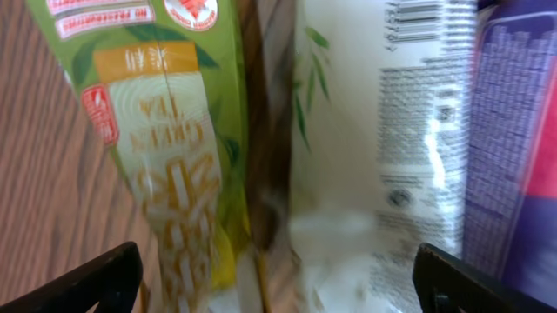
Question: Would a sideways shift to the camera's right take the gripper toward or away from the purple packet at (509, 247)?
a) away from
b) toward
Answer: b

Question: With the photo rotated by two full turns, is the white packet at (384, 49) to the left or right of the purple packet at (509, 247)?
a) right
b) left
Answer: b

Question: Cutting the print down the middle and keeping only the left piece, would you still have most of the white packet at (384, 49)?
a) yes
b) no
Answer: b

